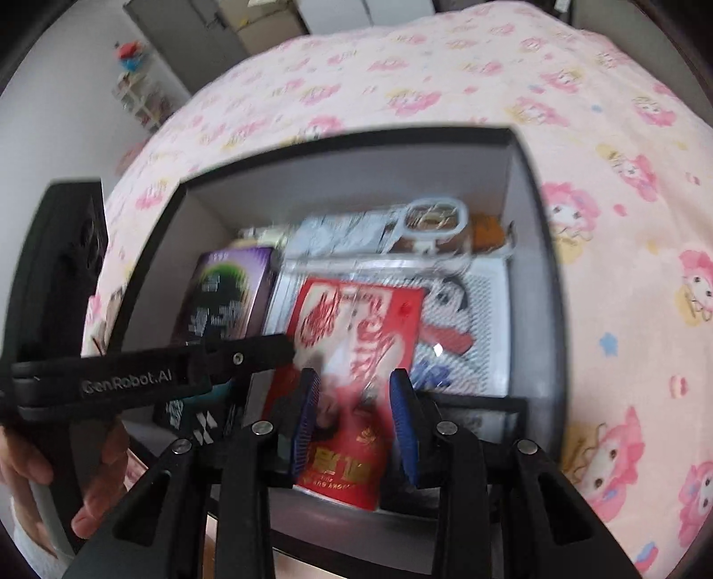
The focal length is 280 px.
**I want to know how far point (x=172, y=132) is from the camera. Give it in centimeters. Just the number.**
54.5

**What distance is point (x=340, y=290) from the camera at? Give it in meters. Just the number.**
0.183

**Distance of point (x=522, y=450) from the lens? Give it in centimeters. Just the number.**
6.4

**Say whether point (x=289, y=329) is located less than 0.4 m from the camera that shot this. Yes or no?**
Yes.

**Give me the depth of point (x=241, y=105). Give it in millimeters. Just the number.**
509

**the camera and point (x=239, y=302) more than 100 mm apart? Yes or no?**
Yes.

